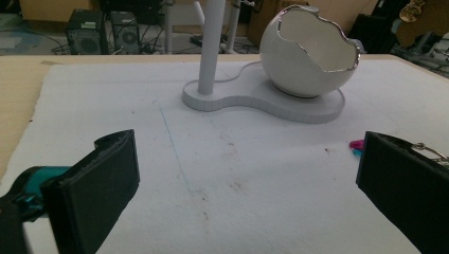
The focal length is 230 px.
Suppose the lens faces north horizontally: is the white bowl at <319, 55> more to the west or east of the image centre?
east

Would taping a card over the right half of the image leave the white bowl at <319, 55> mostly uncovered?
no

